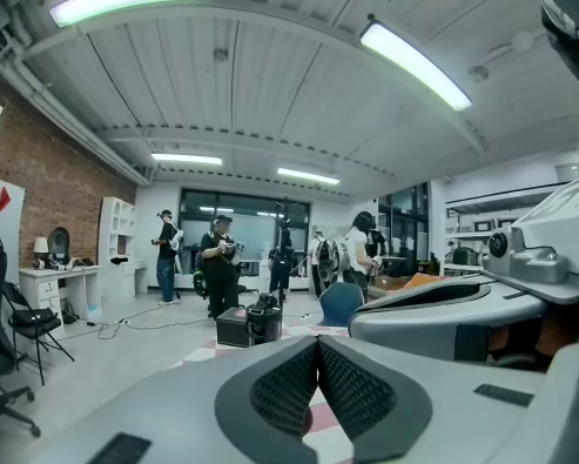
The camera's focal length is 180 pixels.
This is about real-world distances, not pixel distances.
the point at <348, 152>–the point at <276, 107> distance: 1.50m
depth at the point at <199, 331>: 2.15m
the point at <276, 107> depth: 2.12m
